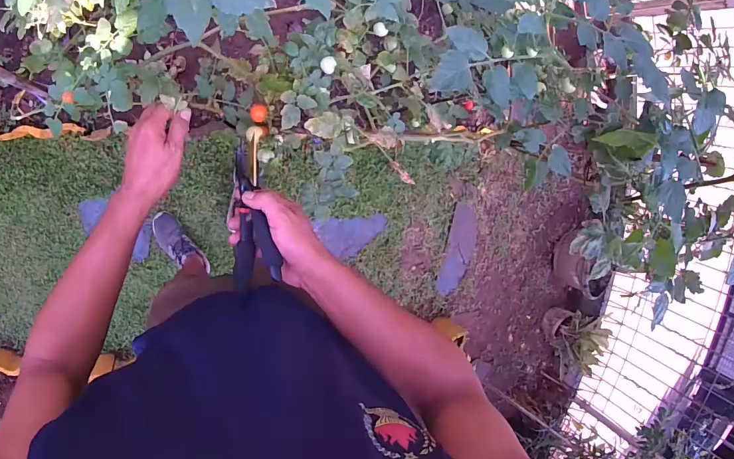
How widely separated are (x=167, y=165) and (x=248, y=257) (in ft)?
0.55

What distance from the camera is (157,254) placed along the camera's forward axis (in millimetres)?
1279

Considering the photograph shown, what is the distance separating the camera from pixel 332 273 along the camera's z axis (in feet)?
1.47

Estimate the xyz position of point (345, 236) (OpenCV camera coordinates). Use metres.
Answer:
(-0.084, 0.028, 1.571)

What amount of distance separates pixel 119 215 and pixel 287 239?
7.52 inches

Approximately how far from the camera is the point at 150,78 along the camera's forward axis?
0.54 meters

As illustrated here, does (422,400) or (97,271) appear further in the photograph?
(422,400)

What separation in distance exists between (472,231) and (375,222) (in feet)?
1.73

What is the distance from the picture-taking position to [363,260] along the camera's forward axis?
166.9 centimetres

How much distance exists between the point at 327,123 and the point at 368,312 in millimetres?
217

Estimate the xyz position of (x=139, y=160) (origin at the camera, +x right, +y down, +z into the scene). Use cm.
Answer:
(-25.7, -7.5, 40.7)

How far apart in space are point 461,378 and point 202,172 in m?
1.15

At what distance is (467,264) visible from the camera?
194.9 cm

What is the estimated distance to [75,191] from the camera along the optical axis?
109.5 centimetres

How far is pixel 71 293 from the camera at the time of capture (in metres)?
0.33

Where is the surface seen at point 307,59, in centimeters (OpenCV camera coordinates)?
(-6.9, -21.0, 47.2)

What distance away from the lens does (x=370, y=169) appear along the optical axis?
1582 mm

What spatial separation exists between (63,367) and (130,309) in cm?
113.9

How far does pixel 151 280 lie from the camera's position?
1301 mm
